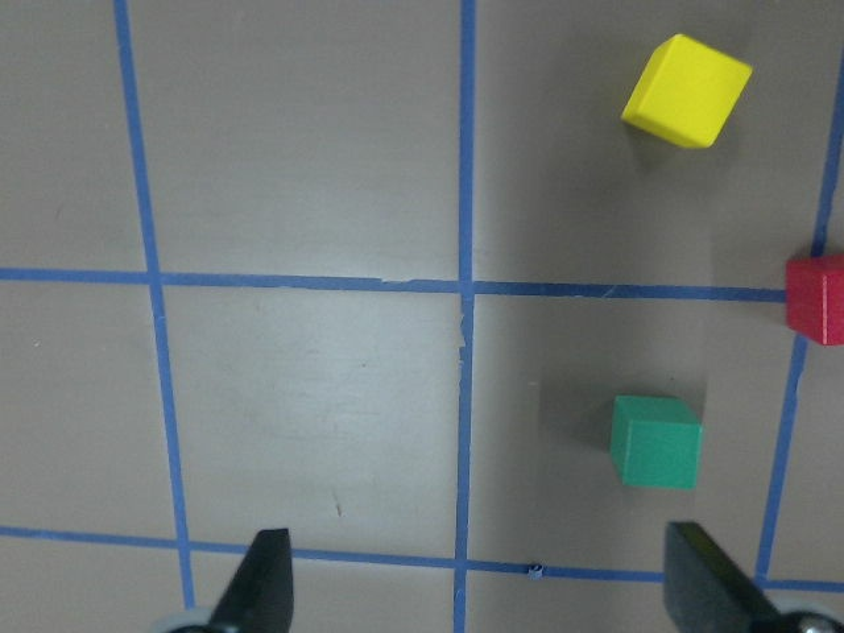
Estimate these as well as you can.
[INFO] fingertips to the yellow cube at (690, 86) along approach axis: 21.6 centimetres.
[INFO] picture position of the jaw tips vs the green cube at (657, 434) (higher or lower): Lower.
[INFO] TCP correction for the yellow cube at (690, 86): 13.9 centimetres to the right, 16.9 centimetres up.
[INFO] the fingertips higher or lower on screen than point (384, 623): Higher.
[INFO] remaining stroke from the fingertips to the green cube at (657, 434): 24.9 centimetres.
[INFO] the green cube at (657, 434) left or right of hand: Right.
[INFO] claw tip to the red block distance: 34.0 centimetres.
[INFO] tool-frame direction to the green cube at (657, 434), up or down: Down.
